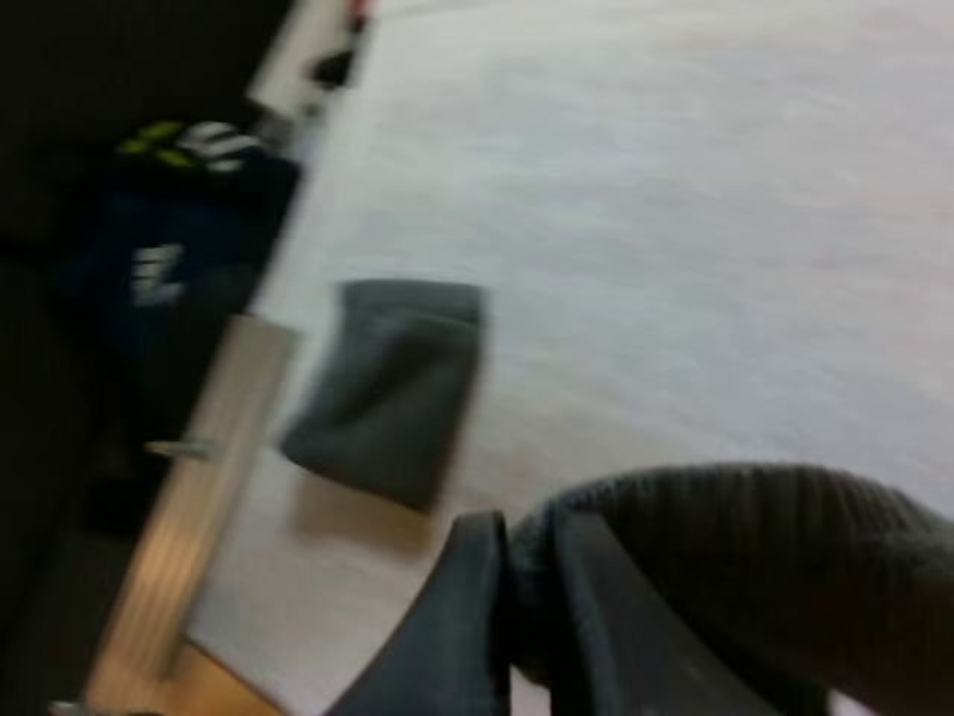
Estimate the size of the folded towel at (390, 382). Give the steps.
True size ≈ 16.2 cm
Edge pixels: (353, 489), (425, 282)
Apparent size = √((425 − 353)² + (489 − 282)²) = 219 px
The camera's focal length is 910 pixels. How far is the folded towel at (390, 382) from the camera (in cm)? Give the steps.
Distance = focal length × true size / apparent size = 910 × 16.2 / 219 = 67.3 cm
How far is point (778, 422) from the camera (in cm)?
48.9
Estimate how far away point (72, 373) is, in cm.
134.3
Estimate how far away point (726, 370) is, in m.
0.517
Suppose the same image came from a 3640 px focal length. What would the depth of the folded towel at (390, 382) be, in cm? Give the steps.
Distance = focal length × true size / apparent size = 3640 × 16.2 / 219 = 269.3 cm
